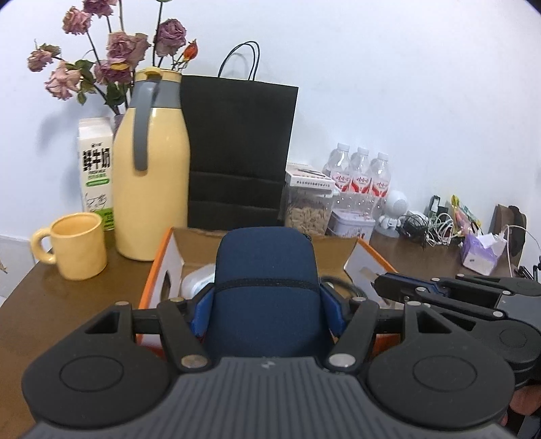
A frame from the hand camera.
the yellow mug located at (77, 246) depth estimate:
28.5 centimeters
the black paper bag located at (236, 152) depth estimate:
49.0 centimeters
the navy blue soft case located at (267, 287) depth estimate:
12.9 centimeters
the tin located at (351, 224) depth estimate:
56.5 centimeters
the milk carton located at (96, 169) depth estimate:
39.5 centimeters
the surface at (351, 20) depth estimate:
48.5 centimeters
